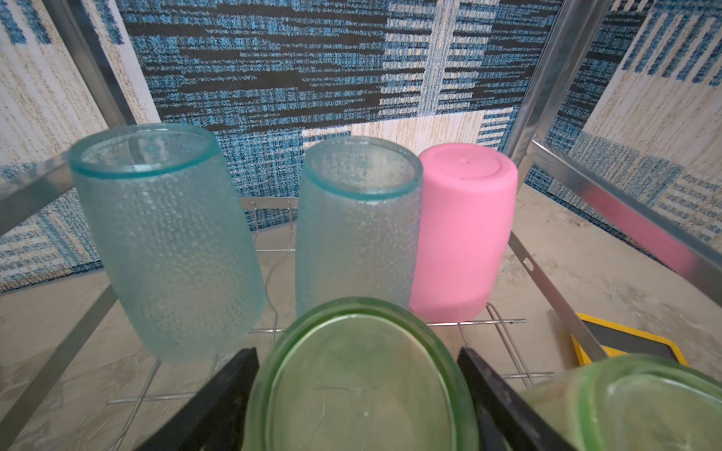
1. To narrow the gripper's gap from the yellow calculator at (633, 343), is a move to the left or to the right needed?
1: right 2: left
1: right
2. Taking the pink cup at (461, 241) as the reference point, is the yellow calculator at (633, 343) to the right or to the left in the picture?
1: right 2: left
1: right
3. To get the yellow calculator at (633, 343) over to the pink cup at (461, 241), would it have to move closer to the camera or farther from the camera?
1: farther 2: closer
2: closer
